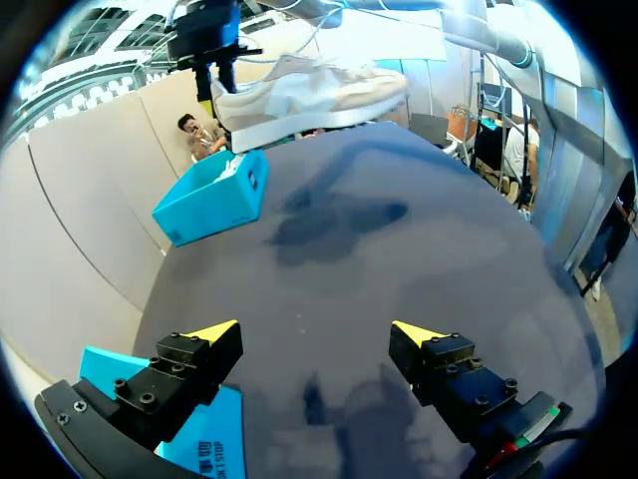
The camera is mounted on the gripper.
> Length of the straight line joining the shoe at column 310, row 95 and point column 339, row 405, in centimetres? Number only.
38.4
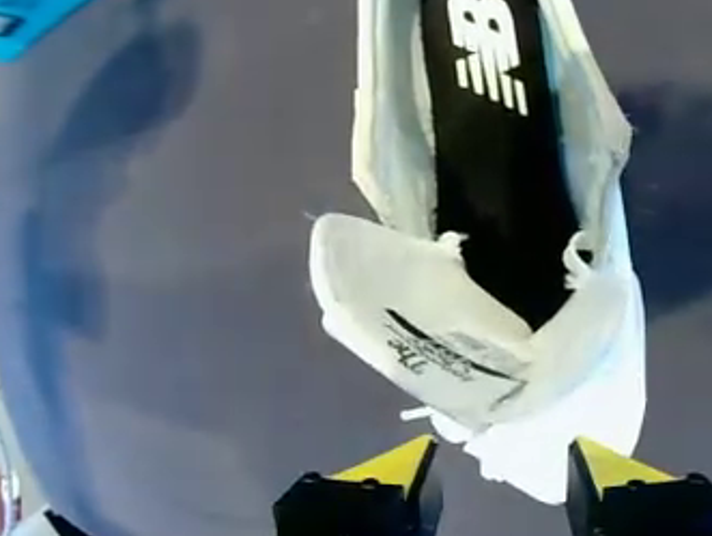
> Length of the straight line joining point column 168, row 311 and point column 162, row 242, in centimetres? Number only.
5.0
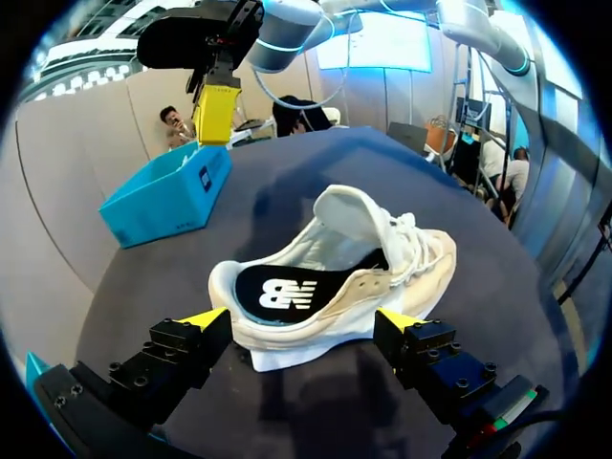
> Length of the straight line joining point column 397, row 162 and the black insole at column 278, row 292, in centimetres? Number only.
54.2
